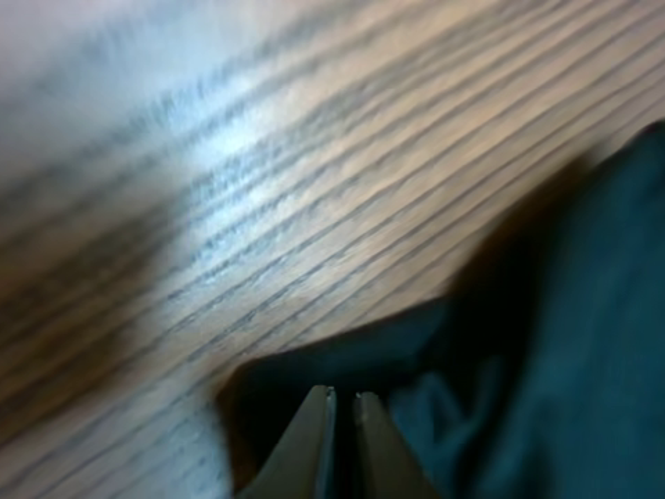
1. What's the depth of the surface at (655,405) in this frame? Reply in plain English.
From the lens, the surface at (655,405) is about 139 millimeters away.
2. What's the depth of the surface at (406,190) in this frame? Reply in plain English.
From the lens, the surface at (406,190) is about 134 millimeters away.
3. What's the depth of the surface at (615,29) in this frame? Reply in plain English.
From the lens, the surface at (615,29) is about 166 millimeters away.
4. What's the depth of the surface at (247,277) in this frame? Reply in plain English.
From the lens, the surface at (247,277) is about 116 millimeters away.
